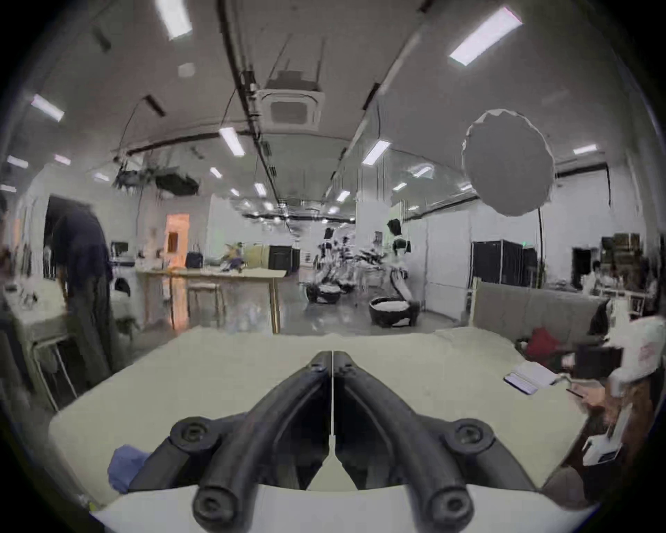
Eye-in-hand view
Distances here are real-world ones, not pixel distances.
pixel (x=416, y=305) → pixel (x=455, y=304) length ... 767 mm.
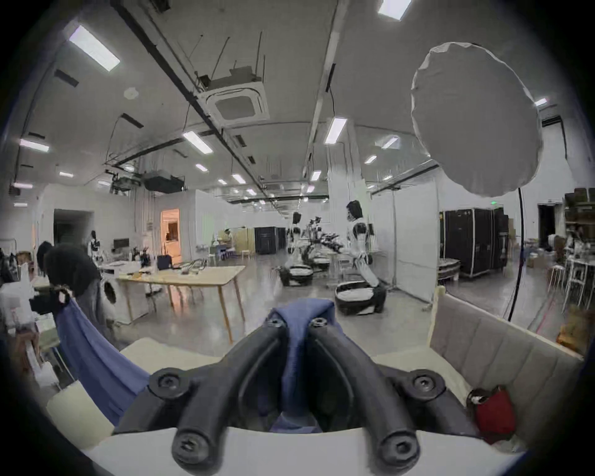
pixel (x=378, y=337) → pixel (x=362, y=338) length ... 192 mm.
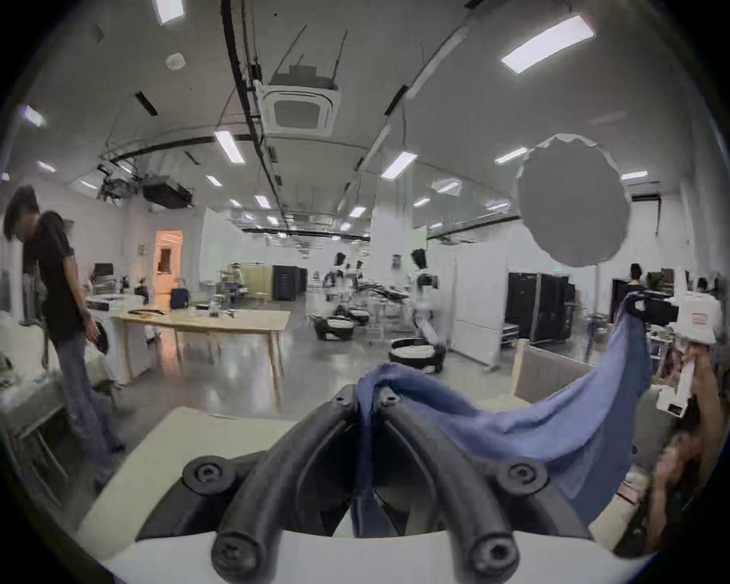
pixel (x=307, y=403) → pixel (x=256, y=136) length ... 4320 mm.
